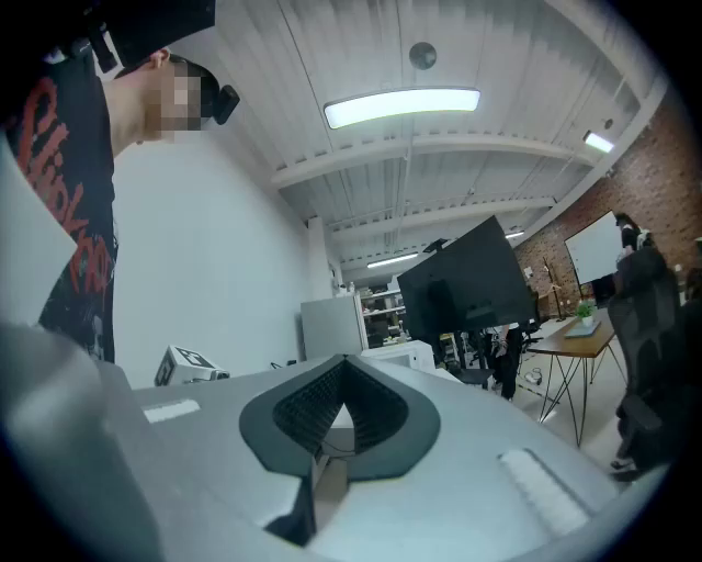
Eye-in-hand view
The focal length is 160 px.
Query: How far apart, point to point, are the point at (386, 305) and the point at (473, 180) in centimeters? Round it. Spell it out.
Result: three hundred twenty-four centimetres
Query: Could you estimate how far the point at (309, 296) is from the camera in centimeters? Round it. Spell it out.
Result: two hundred two centimetres
Query: What's the range from the camera to the point at (386, 305) in centimeters? Round it. Spell it out.
Result: four hundred eleven centimetres
Query: Depth to the point at (473, 180), please. Give it in centimeters. Round it. Spell it out.
Result: two hundred four centimetres
Query: Between the point at (462, 327) and the point at (439, 201), what's closest to the camera?
Result: the point at (462, 327)
Query: Of the point at (346, 199) and the point at (353, 136), which has the smaller depth?
Result: the point at (353, 136)
Query: Straight-line distance, the point at (353, 136) to the point at (439, 201) in centimeters? Round it. Spell it out.
Result: one hundred ninety-one centimetres
Query: Say how far the point at (462, 327) is from the point at (309, 296). Give it in centimeters. Round it. Spell it out.
Result: one hundred sixty-seven centimetres
